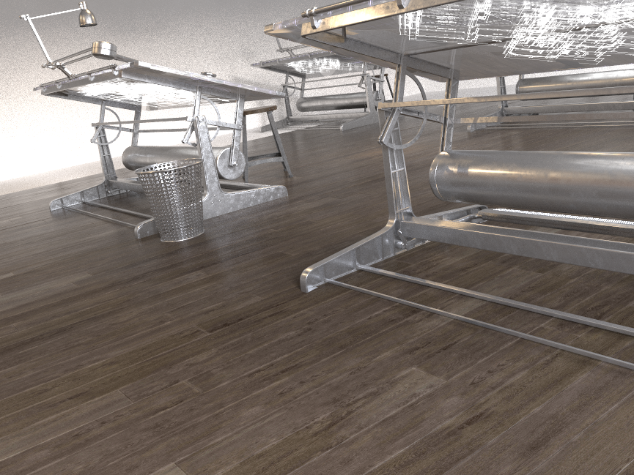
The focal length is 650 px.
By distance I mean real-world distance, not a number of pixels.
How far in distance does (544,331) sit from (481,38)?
0.91 metres

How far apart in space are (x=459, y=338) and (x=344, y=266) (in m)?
0.71

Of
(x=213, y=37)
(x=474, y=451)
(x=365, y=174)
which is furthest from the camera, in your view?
(x=213, y=37)

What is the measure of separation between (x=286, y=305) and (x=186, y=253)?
1.00 metres

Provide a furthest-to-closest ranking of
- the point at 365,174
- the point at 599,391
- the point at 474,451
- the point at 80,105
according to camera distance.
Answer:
the point at 80,105 > the point at 365,174 > the point at 599,391 > the point at 474,451

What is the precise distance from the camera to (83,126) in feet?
26.5

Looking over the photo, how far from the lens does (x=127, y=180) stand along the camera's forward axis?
4783mm

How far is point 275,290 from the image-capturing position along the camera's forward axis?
90.9 inches

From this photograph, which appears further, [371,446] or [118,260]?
[118,260]

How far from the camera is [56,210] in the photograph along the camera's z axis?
4803mm

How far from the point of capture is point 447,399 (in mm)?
1444

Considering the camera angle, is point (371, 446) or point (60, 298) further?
point (60, 298)

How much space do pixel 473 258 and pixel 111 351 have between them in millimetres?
1253

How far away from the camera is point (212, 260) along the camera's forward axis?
2.81 m

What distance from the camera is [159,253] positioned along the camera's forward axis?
307cm

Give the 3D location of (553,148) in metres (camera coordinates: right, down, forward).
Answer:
(1.53, -0.57, 4.17)

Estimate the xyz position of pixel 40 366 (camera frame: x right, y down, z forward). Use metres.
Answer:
(-0.83, 0.38, 1.96)

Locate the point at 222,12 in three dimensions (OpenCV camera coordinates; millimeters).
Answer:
(-1347, -3212, 9032)

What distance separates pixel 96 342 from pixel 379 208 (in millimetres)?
1644

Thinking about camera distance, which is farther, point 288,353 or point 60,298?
point 60,298

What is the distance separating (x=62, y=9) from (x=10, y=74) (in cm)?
103

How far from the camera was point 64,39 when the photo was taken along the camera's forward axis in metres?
7.81

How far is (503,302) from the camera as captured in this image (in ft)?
6.13
